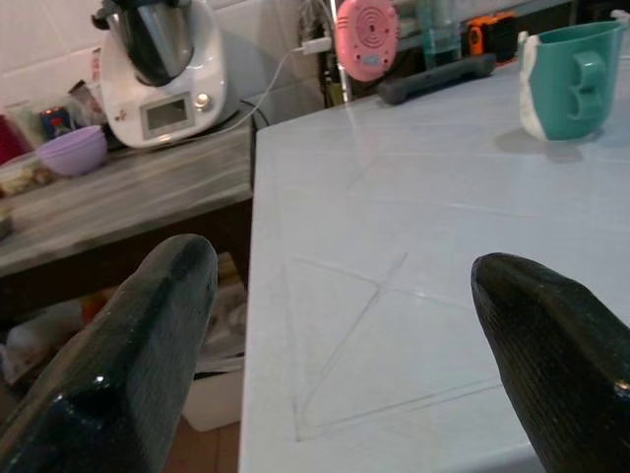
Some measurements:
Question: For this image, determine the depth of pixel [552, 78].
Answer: 35.1 centimetres

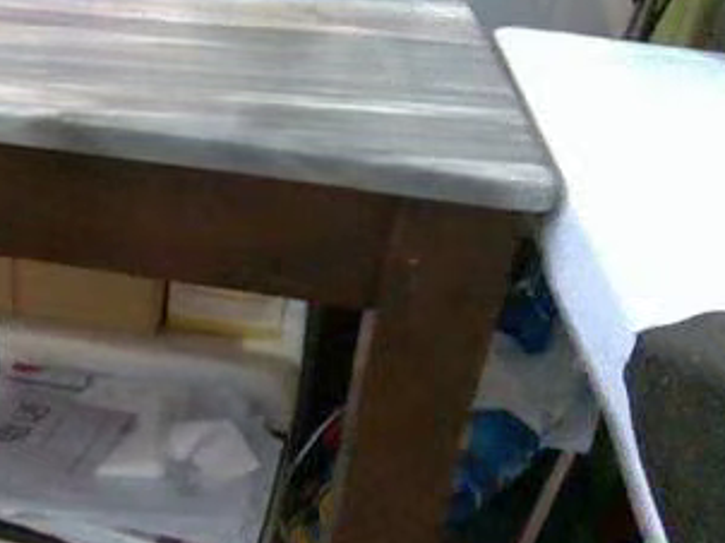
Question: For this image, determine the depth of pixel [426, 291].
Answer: 51.2 centimetres

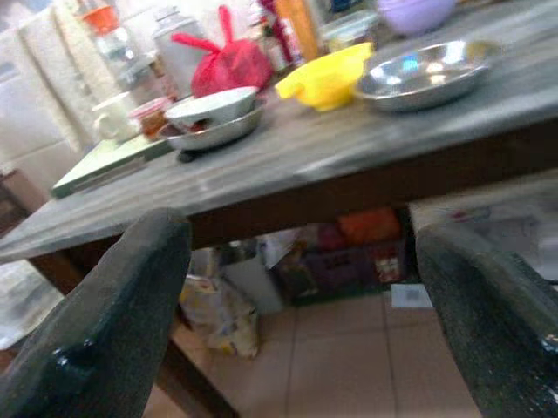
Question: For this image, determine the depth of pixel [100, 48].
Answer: 79.1 centimetres

